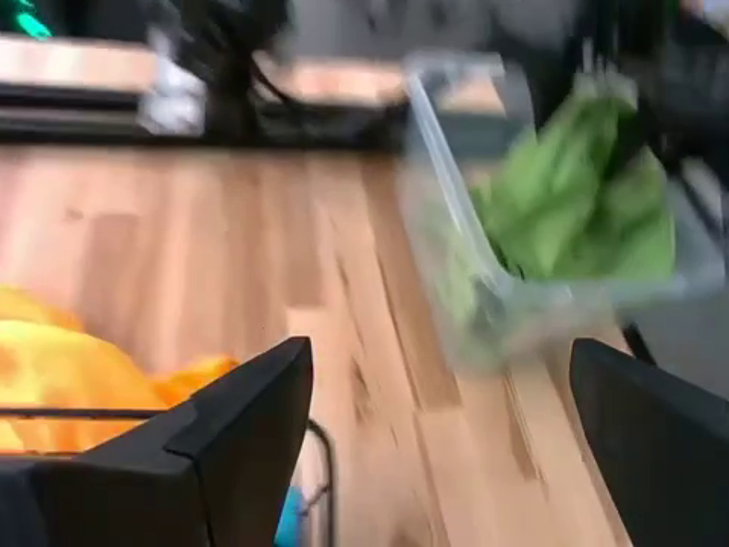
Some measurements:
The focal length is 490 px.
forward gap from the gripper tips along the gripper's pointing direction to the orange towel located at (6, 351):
0.169 meters
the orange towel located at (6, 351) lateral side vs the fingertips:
left
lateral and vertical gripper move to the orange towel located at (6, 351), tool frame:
0.255 meters left, 0.090 meters down
